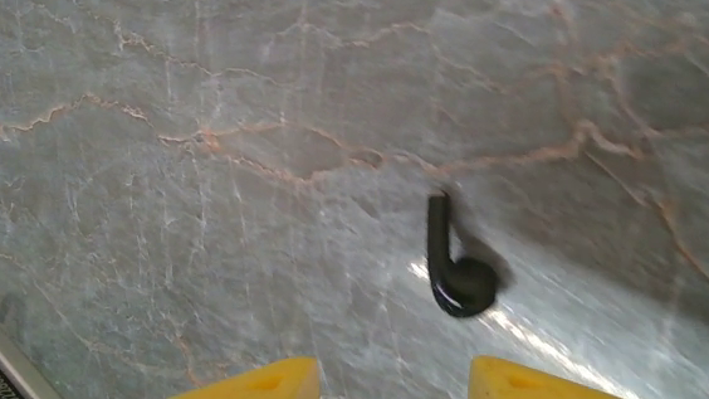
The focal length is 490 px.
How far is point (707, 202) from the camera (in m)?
0.101
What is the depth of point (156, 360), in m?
0.214
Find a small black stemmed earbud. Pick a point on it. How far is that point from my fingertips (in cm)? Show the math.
Where the fingertips would meet: at (394, 378), depth ≈ 9.3 cm
Small black stemmed earbud: at (459, 273), depth ≈ 12.5 cm
Forward = object depth - fingertip depth = 12.5 - 9.3 = 3.2 cm
Right of the fingertips ≈ 1.7 cm
Down from the fingertips ≈ -1.5 cm
Straight-line distance = sqrt(forward^2 + right^2 + down^2) = sqrt(3.2^2 + 1.7^2 + (-1.5)^2) = 3.9 cm
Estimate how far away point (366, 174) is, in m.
0.142
